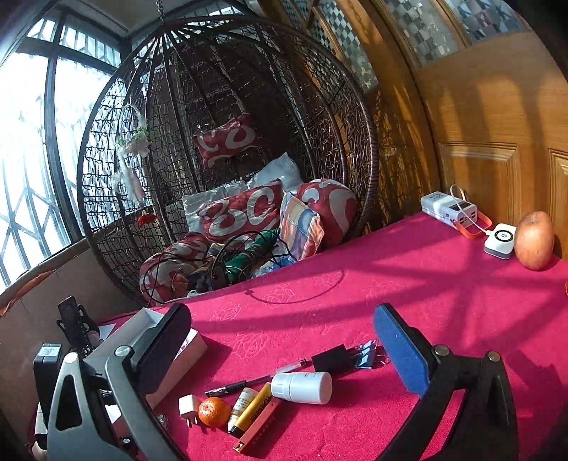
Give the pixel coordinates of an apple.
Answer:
(534, 239)

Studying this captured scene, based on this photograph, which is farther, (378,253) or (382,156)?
(382,156)

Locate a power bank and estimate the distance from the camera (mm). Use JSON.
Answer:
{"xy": [448, 209], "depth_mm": 345}

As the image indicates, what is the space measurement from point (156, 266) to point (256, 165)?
682mm

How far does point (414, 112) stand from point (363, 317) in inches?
18.46

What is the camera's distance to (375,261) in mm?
374

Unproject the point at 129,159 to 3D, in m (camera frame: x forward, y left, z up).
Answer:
(0.603, 0.543, 0.285)

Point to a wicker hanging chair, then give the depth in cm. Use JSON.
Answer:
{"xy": [203, 92], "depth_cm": 75.4}

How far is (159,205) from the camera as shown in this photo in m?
0.849

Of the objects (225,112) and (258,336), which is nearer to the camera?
(258,336)

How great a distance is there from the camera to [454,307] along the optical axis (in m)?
0.204

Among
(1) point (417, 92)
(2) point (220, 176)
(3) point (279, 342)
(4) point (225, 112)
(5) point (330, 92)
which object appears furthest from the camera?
(2) point (220, 176)

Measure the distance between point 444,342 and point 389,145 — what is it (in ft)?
1.889

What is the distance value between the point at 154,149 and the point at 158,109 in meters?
0.189

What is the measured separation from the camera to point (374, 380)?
179mm

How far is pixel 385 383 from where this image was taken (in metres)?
0.170

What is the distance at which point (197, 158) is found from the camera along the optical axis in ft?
3.161

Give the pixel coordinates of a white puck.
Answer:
(500, 240)

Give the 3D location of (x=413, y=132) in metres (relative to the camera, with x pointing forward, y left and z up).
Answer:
(0.419, -0.323, 0.264)

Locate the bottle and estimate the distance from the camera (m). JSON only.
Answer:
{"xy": [302, 387], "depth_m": 0.174}

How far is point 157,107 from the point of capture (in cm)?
70.8

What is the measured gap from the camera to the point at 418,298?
0.252 m
